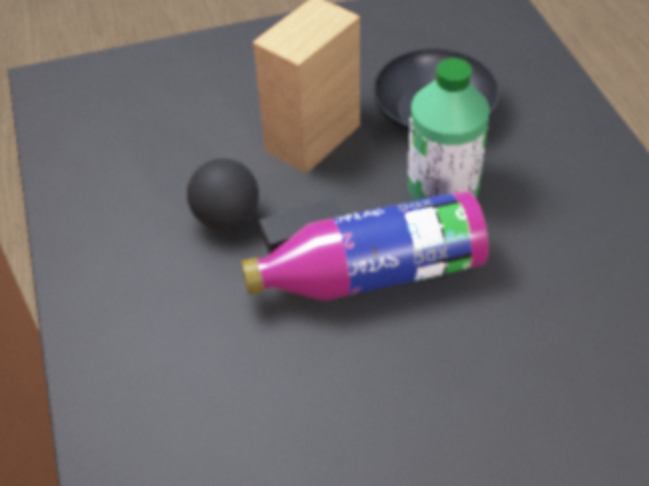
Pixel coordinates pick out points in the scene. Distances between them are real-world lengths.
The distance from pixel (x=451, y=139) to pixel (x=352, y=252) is 13.7 cm.
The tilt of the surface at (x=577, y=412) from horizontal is 0°.
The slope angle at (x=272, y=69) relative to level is 90°.
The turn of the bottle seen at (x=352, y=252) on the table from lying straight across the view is 14°.
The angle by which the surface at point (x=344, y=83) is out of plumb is 0°.
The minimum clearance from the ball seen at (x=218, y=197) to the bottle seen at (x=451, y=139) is 14.5 cm.
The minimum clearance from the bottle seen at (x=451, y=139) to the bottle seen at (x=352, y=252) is 1.9 cm.
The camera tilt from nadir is 40°.
